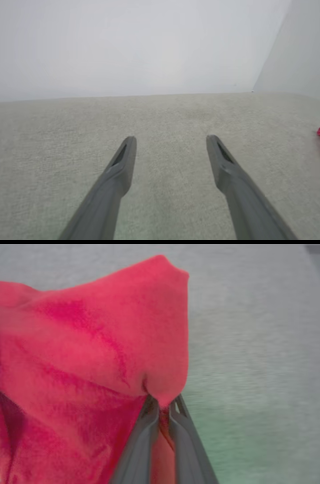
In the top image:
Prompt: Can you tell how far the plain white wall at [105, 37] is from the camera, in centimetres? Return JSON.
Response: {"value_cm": 41.3}

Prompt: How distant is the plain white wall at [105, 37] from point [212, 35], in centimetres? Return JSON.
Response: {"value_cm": 30.3}

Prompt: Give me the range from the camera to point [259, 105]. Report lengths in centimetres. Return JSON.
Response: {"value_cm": 35.3}

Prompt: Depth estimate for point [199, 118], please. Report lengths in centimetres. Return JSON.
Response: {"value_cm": 27.8}

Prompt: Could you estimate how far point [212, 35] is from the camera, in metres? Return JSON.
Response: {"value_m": 0.504}

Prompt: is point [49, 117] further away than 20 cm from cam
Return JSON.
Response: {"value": true}

